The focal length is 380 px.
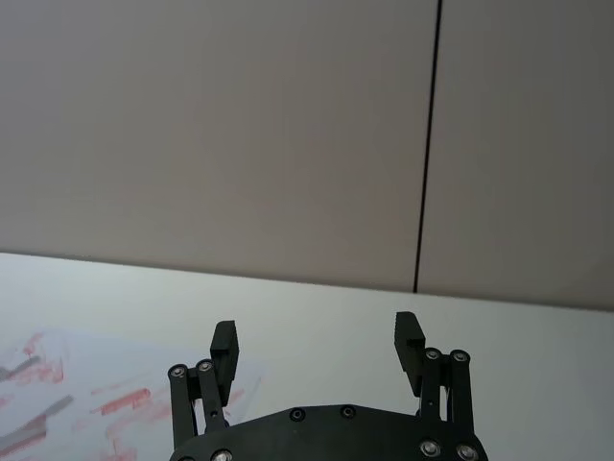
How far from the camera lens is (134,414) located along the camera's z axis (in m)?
0.34

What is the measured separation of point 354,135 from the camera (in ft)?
1.45

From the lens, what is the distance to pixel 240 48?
0.41 metres

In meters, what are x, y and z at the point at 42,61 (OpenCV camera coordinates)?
(-0.325, -0.205, 0.455)

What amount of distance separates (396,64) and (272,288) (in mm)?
302

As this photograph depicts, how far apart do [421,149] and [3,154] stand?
1.868 ft

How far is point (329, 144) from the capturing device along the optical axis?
1.488 feet

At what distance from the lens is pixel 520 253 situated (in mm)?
447

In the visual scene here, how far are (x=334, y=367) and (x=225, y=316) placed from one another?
14.3cm

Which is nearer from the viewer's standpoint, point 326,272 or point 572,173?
point 572,173

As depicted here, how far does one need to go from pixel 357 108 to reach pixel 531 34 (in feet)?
0.59

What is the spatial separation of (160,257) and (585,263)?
0.56 metres

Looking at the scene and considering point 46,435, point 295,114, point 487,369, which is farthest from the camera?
point 295,114

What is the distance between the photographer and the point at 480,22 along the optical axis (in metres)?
0.36

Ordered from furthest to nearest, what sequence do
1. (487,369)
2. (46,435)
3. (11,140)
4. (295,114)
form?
1. (11,140)
2. (295,114)
3. (487,369)
4. (46,435)

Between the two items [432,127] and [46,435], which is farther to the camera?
[432,127]

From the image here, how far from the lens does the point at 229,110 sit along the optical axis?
45.2cm

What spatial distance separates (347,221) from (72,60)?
15.26 inches

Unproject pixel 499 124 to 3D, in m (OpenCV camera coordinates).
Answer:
(0.206, -0.115, 0.406)

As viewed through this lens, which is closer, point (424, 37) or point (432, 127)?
point (424, 37)

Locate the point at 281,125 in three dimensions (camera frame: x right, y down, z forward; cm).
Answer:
(-3.3, -12.6, 45.2)

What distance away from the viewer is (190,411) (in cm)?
13.4

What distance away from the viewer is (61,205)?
0.57 m
